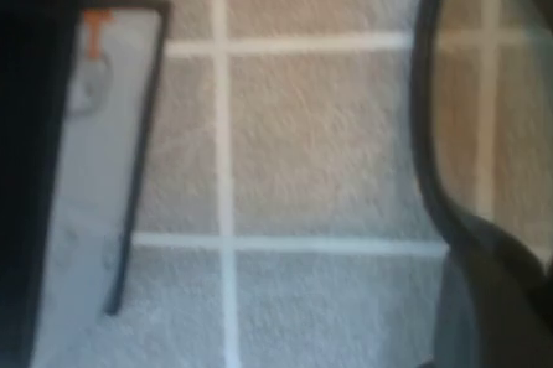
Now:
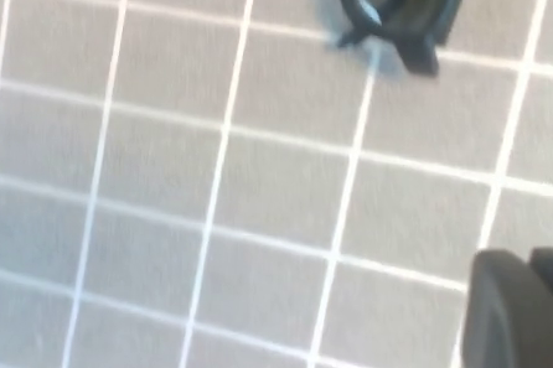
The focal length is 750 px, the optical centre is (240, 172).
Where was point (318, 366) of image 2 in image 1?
out of view
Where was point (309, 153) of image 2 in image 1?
out of view
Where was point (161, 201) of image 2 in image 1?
out of view
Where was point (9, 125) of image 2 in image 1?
out of view
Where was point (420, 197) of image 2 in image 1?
out of view
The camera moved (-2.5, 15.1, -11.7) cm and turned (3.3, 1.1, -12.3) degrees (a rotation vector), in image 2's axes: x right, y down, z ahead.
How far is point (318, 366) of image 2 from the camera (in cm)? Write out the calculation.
In image 1: out of view, so can't triangulate
Estimated depth ≈ 27.9 cm
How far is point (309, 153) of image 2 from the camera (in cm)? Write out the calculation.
In image 1: out of view, so can't triangulate
Estimated depth ≈ 27.3 cm
